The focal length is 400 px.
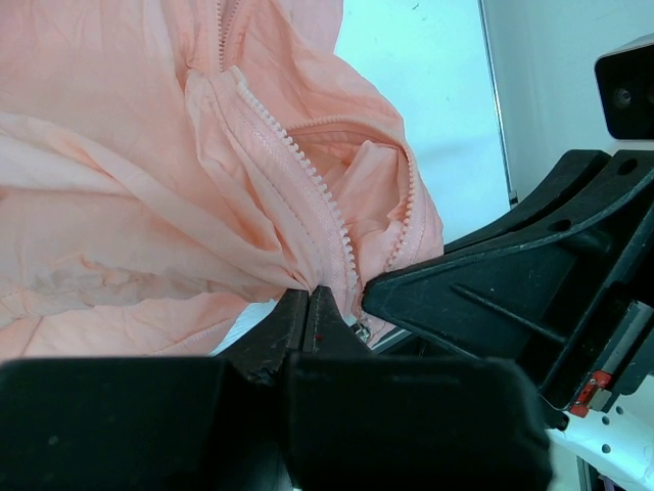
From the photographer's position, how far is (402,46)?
438 millimetres

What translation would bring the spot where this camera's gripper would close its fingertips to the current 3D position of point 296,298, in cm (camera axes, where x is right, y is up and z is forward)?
(-0.3, 0.1, -2.4)

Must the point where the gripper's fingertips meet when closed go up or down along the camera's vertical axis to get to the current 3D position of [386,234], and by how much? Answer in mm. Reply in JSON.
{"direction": "up", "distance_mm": 22}

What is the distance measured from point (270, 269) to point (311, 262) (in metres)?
0.016

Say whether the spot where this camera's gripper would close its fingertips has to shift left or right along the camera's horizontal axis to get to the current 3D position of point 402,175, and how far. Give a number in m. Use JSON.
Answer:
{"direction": "right", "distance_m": 0.039}

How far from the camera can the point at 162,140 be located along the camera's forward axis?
0.214 meters

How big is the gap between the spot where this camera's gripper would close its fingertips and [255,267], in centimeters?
2.4

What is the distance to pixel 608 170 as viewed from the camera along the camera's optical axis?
0.503 ft

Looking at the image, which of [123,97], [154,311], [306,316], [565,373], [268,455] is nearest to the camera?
[268,455]

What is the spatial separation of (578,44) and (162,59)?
52.4 cm

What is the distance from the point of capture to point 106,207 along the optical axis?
0.198 m

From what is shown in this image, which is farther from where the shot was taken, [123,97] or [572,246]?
[123,97]

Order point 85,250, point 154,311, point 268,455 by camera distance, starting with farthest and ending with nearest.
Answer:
point 154,311 → point 85,250 → point 268,455

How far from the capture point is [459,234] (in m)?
0.497

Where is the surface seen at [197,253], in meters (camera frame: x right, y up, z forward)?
(-0.057, -0.002, 0.176)

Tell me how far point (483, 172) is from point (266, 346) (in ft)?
1.658

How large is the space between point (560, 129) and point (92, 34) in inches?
22.59

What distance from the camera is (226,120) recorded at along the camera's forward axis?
16.9 centimetres

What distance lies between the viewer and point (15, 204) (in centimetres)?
20.0

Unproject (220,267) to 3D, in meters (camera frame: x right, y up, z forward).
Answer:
(-0.045, -0.008, 0.171)

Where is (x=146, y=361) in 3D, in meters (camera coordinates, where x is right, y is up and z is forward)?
(-0.016, -0.010, 0.034)

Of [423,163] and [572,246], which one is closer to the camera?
[572,246]

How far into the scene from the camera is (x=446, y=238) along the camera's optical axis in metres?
0.482

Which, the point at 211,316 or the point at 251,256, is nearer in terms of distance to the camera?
the point at 251,256

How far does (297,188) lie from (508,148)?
571 millimetres

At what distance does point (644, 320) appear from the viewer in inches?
5.71

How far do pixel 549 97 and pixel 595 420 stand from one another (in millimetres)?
434
